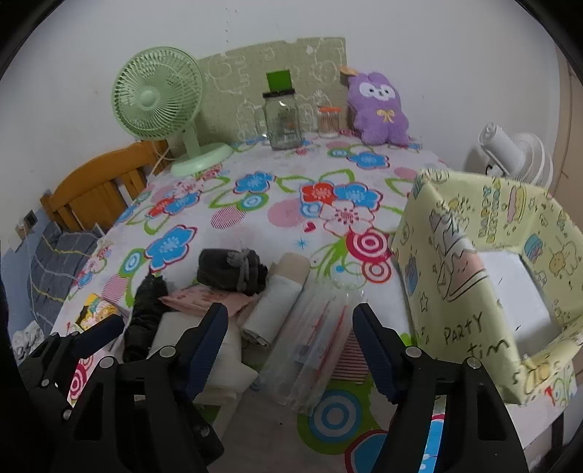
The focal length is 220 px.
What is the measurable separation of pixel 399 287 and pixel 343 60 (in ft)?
1.888

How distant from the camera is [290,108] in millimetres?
410

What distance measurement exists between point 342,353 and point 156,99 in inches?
19.37

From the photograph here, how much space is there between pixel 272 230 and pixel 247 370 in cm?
17.7

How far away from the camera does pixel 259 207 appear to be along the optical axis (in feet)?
1.022

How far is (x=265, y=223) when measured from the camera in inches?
11.13

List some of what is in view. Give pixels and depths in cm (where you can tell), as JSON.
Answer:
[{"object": "white roll", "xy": [276, 309], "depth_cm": 17.2}, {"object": "clear plastic pack", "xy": [313, 349]}, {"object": "white fan", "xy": [510, 153]}, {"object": "yellow fabric box", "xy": [484, 291]}]

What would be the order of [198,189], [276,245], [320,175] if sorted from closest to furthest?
[276,245] → [320,175] → [198,189]

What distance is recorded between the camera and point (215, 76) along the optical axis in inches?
17.69

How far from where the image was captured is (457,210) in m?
0.150

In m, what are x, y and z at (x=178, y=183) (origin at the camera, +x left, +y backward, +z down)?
(0.248, -0.443, -0.148)

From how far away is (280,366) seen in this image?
0.482 feet

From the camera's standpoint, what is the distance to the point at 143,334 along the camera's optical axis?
0.458ft

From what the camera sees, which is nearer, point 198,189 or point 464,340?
point 464,340

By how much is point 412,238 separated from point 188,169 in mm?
491

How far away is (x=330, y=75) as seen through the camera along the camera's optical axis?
45.1cm

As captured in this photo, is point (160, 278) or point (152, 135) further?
point (152, 135)

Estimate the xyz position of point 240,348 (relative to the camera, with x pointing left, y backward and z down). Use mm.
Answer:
(34, -144, 69)
